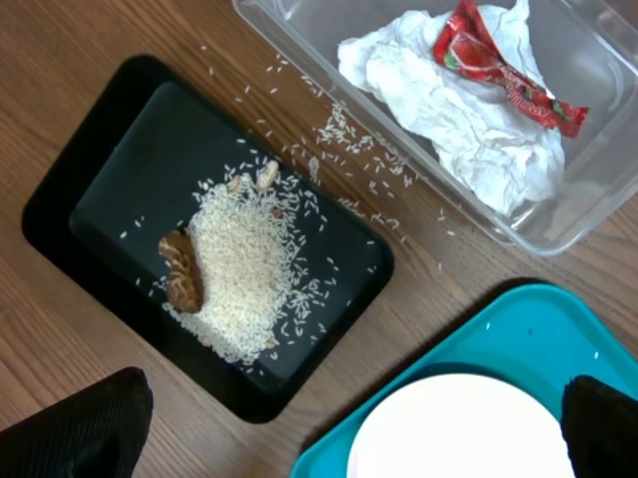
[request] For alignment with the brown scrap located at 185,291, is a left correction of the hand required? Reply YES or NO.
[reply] YES
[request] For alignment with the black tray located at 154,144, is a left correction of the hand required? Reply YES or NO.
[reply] YES
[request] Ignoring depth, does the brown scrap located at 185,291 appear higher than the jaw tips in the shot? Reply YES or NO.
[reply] YES
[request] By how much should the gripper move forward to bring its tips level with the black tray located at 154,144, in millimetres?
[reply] 303 millimetres
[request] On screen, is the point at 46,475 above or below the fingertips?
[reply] below
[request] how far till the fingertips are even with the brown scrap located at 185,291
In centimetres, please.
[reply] 23.5 centimetres
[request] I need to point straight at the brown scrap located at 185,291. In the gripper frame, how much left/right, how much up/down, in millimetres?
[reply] left by 147 millimetres, then down by 125 millimetres
